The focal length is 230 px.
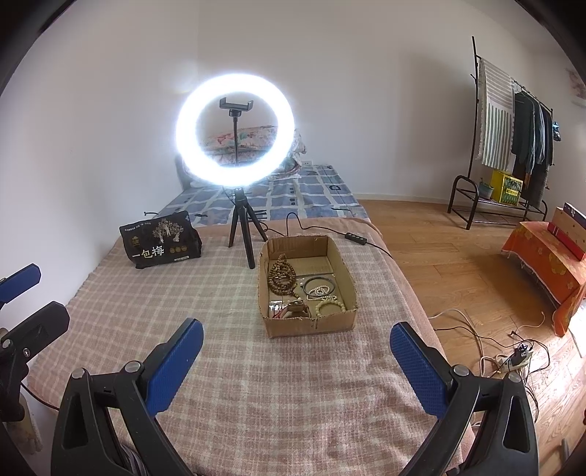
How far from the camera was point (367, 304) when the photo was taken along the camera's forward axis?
1.482 feet

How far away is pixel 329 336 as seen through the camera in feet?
1.292

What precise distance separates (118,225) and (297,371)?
34.89 inches

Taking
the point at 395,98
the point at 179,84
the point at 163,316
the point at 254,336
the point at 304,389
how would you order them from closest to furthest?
1. the point at 304,389
2. the point at 254,336
3. the point at 163,316
4. the point at 179,84
5. the point at 395,98

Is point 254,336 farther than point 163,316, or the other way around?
point 163,316

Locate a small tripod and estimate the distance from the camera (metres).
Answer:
[242, 227], 0.571 metres

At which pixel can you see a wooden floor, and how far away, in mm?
(458, 278), 973 mm

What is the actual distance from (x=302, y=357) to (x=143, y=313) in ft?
1.254

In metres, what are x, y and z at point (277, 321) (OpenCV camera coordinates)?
(-0.029, 0.109, 0.355)

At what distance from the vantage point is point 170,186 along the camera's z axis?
1142 millimetres

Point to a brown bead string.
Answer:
(281, 277)

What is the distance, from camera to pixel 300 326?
1.201ft

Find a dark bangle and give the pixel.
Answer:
[319,283]

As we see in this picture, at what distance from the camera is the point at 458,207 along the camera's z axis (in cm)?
175.0

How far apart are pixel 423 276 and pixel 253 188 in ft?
3.403

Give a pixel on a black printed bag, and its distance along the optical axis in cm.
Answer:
[161,240], 56.8 cm

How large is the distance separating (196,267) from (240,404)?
0.404m

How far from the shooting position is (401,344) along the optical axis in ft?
0.305

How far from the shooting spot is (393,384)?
0.964 feet

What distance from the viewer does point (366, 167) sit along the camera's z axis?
1750 mm

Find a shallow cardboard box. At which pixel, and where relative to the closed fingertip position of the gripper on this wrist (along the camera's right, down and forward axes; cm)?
(311, 326), offset (2.8, 8.6, 24.0)

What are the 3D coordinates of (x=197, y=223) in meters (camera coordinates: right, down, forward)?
(-0.392, -0.122, 0.842)

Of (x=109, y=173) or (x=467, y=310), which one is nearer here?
(x=109, y=173)
